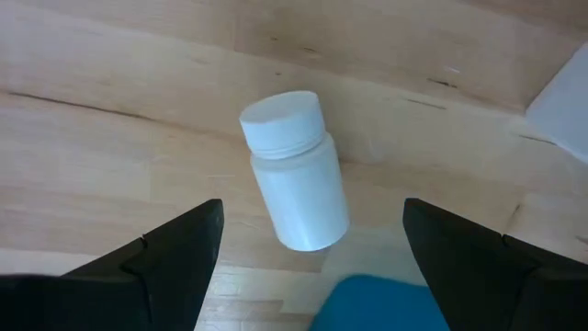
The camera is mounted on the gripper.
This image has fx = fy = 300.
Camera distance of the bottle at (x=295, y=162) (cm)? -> 12.5 cm.
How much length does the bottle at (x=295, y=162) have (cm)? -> It comes to about 7.6 cm.
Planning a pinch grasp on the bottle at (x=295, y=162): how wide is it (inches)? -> Looks like 1.5 in.
